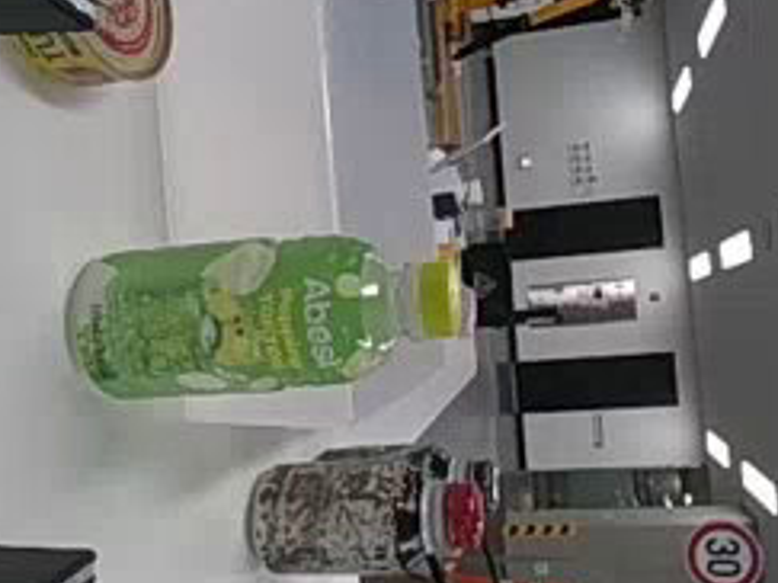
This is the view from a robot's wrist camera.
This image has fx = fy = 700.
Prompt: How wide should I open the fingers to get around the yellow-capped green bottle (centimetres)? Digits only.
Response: 5.9

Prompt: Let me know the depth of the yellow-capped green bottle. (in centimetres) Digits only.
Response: 26.8

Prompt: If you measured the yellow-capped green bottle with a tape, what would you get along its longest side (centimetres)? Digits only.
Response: 15.8

